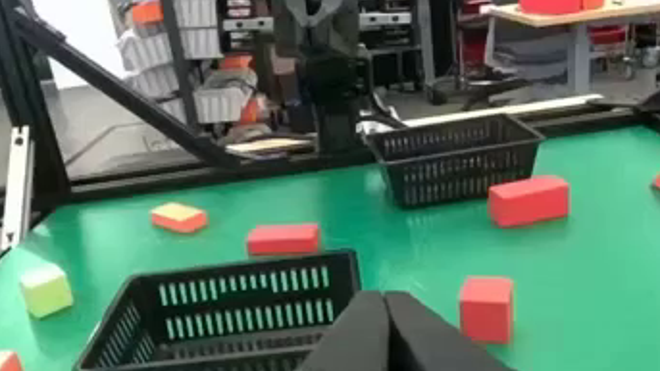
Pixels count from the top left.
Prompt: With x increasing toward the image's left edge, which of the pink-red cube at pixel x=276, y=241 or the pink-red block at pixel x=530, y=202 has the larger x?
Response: the pink-red cube

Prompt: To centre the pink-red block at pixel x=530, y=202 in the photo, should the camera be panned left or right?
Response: right

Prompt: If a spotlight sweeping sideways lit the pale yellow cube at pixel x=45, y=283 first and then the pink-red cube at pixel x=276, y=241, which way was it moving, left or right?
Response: right

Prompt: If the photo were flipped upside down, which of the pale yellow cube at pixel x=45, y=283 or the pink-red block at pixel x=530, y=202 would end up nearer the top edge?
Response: the pale yellow cube

